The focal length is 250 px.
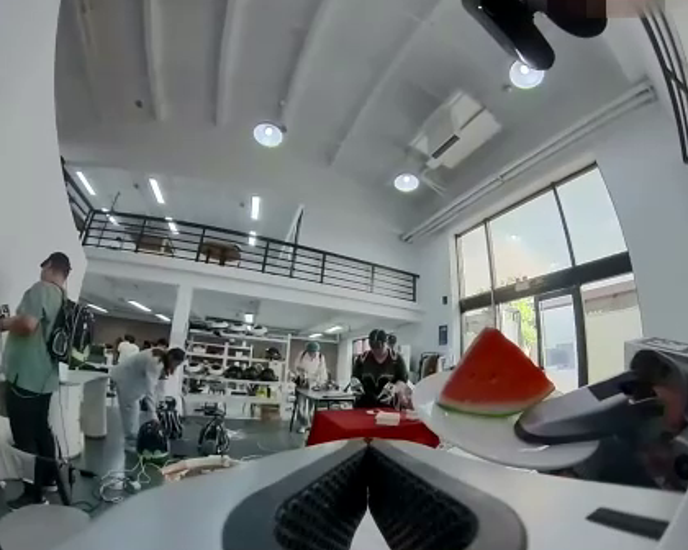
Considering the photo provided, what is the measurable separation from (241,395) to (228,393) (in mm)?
264

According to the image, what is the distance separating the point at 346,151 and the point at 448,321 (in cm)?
440.9

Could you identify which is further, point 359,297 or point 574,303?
point 359,297

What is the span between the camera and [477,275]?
4.959 m

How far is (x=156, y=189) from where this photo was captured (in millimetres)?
5037

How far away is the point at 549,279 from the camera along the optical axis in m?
3.464

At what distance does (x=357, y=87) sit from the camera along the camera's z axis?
4.286m

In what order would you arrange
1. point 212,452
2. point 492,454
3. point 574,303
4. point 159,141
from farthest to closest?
point 159,141 → point 574,303 → point 212,452 → point 492,454

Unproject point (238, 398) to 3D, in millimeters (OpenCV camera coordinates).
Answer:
(-2119, 2350, 4293)

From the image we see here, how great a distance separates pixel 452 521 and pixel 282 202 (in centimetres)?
630.8

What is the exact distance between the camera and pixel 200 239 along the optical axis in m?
4.797

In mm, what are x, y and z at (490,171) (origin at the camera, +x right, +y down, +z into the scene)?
(2819, -2150, 4354)

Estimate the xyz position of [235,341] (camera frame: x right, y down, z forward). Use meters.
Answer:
(-2.146, 1.241, 4.540)

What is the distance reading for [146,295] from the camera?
4772mm

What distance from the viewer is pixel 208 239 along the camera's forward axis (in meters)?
5.059

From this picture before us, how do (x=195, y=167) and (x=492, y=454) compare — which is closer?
(x=492, y=454)

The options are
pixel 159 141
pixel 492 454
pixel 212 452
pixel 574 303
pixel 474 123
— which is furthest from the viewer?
pixel 159 141

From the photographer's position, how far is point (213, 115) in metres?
4.730

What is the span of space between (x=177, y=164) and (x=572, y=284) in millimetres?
7937

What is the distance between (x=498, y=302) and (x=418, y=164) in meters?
3.506

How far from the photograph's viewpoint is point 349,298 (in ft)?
17.699

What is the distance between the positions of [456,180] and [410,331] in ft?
12.456

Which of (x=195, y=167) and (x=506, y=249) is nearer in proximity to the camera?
(x=506, y=249)
